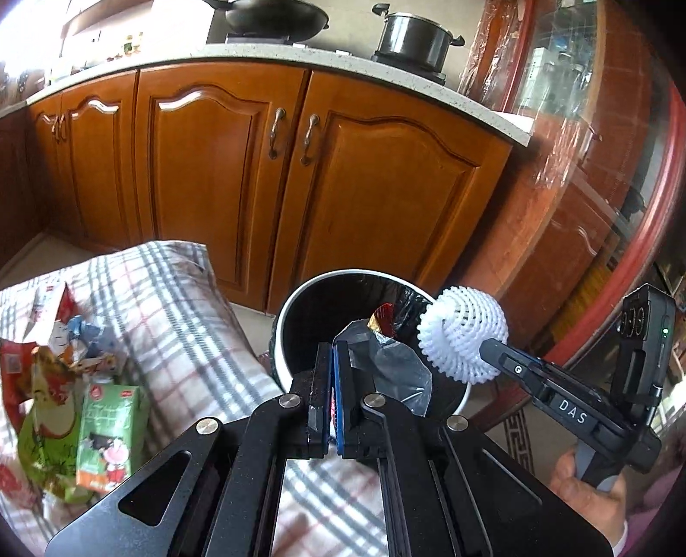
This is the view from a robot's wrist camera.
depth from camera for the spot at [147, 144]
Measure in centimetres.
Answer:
48.4
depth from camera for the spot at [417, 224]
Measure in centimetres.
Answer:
59.4
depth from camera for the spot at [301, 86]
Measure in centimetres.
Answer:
42.1
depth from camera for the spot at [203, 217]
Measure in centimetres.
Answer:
62.0
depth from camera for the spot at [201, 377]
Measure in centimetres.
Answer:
18.1
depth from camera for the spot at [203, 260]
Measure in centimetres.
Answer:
32.6
